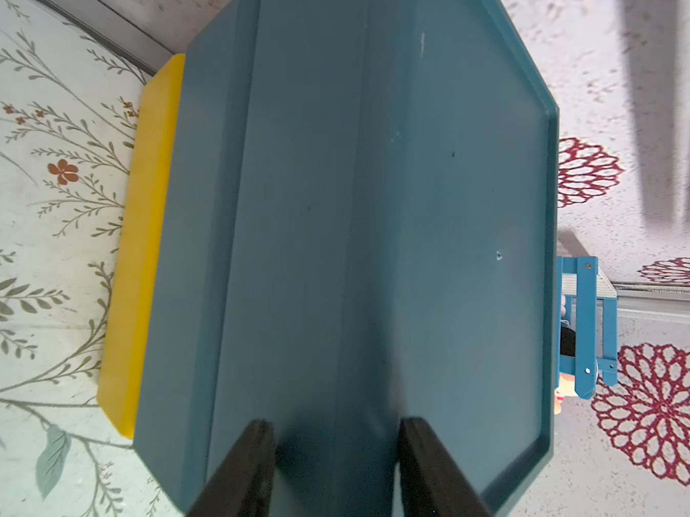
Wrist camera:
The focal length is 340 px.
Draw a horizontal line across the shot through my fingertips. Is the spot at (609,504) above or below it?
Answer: below
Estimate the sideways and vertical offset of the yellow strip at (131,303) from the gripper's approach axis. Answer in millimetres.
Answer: left: 115 millimetres, then down: 24 millimetres
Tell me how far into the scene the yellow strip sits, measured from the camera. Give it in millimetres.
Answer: approx. 186 millimetres
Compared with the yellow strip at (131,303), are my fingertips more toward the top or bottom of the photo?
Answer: bottom
